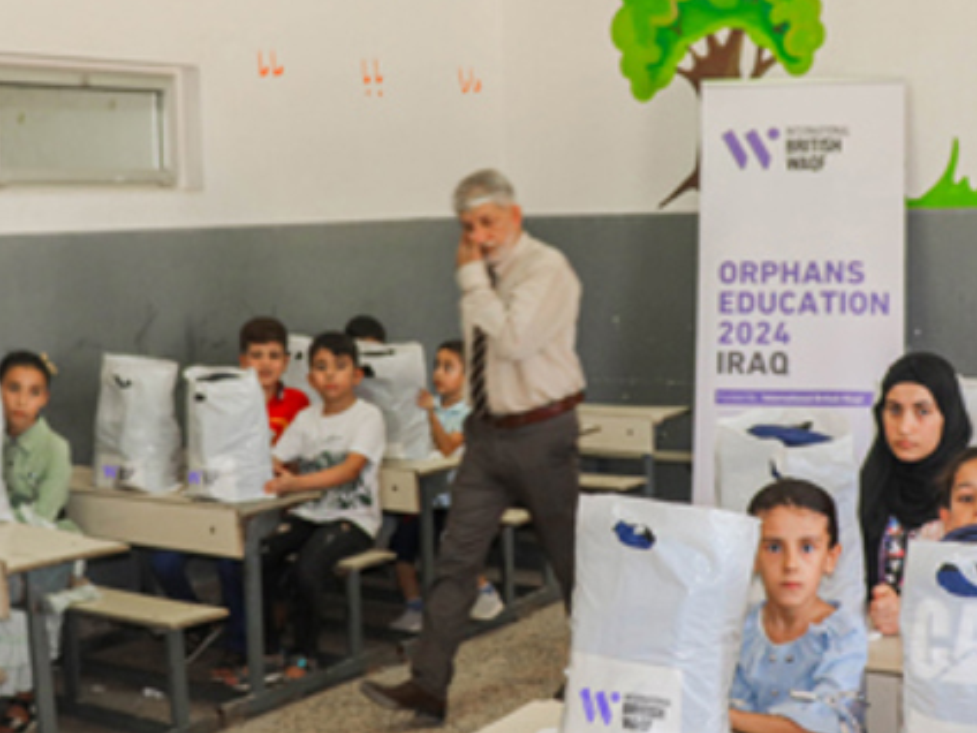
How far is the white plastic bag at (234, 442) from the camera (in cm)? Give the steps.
Opposite edges: (228, 367), (230, 502)
Real span: about 38.6 cm
Span in pixels = sqrt((230 - 228)^2 + (502 - 367)^2) = 135 px
Focal length: about 1610 px
Depth = focal length * real span / span in pixels = 1610 * 38.6 / 135 = 460.3 cm
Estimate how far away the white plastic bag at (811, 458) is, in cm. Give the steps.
Opposite edges: (824, 410), (824, 598)
Real span: about 36.5 cm
Span in pixels = 598 - 410 = 188 px
Depth = focal length * real span / span in pixels = 1610 * 36.5 / 188 = 312.6 cm
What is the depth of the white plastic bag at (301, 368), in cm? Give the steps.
Opposite edges: (302, 334), (309, 403)
Real span: about 24.8 cm
Span in pixels = sqrt((309 - 302)^2 + (403 - 334)^2) = 69 px
Depth = focal length * real span / span in pixels = 1610 * 24.8 / 69 = 578.7 cm
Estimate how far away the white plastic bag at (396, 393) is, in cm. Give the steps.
Opposite edges: (389, 343), (400, 460)
Real span: about 39.6 cm
Span in pixels = sqrt((400 - 389)^2 + (460 - 343)^2) = 118 px
Depth = focal length * real span / span in pixels = 1610 * 39.6 / 118 = 540.3 cm
